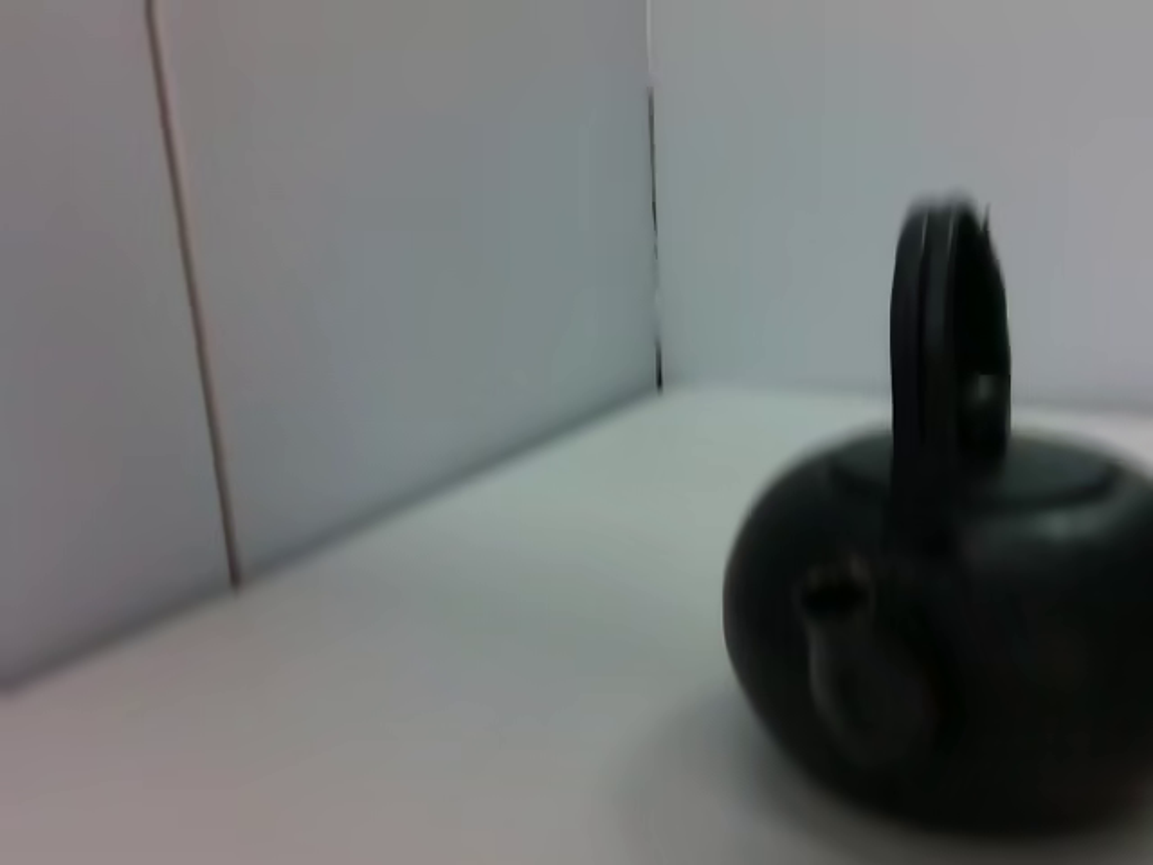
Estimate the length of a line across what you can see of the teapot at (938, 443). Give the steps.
Physical size ≈ 16.0 cm
Edges: (938, 202), (938, 826)
Apparent size = 826 - 202 = 624 px
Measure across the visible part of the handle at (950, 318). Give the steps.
Physical size ≈ 8.1 cm
Edges: (950, 202), (950, 521)
Apparent size = 521 - 202 = 319 px
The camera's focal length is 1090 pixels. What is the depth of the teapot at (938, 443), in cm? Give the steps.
Depth = focal length * physical size / apparent size = 1090 * 16.0 / 624 = 27.9 cm
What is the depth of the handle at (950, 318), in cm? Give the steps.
Depth = focal length * physical size / apparent size = 1090 * 8.1 / 319 = 27.7 cm
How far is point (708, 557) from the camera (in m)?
0.483
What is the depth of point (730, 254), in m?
0.756
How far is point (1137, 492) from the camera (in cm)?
28.3
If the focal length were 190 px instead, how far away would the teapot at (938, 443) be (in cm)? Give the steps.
Depth = focal length * physical size / apparent size = 190 * 16.0 / 624 = 4.9 cm
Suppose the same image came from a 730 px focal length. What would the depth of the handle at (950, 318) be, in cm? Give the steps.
Depth = focal length * physical size / apparent size = 730 * 8.1 / 319 = 18.5 cm
